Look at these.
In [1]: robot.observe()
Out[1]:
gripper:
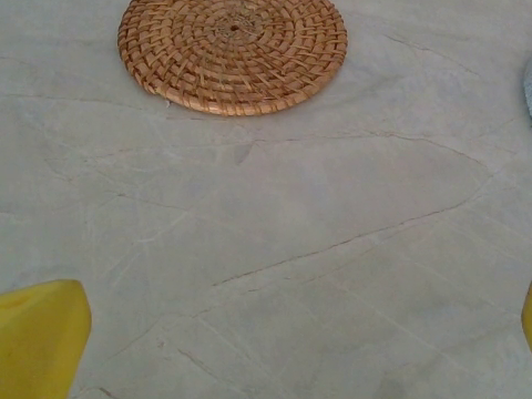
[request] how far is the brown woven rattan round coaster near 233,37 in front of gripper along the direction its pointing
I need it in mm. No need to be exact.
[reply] 138
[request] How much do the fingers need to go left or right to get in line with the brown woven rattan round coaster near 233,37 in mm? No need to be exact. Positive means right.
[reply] -33
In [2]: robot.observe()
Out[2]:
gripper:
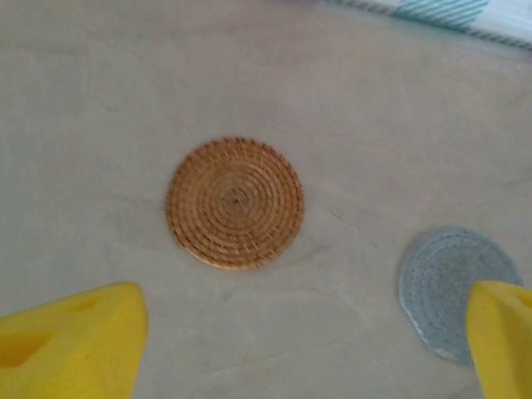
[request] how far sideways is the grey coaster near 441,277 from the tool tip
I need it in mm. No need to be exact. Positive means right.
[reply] 112
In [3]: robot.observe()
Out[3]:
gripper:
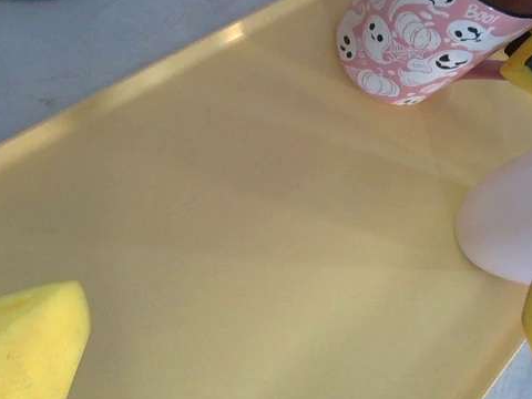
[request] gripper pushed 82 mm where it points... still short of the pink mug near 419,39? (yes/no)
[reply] yes
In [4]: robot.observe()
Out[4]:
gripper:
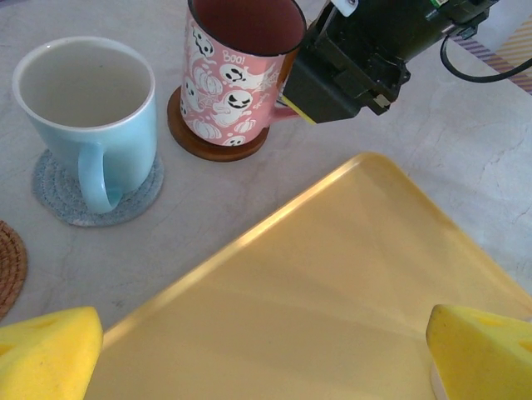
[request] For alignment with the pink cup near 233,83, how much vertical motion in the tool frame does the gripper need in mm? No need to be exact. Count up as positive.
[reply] 44
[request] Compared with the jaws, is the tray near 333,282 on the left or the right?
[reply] right
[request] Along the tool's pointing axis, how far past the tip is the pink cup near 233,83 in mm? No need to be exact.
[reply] 189
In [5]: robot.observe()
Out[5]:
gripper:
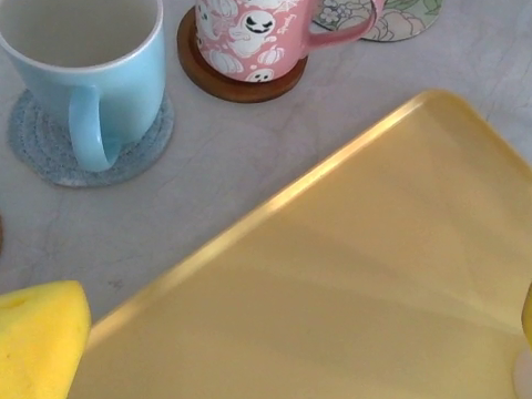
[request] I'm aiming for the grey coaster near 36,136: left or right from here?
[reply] left
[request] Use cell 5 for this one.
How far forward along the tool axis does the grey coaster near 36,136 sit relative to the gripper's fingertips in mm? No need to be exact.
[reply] 197
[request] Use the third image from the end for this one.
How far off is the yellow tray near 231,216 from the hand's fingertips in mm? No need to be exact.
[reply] 163
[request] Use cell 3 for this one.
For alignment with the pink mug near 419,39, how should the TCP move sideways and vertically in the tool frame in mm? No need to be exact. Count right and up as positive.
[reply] 62, 19
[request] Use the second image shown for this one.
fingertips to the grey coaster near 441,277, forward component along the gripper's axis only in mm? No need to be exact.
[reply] 196
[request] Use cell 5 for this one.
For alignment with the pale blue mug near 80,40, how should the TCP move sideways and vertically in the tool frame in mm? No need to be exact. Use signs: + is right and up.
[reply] -142, 8
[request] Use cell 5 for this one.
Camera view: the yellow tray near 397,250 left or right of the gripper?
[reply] right
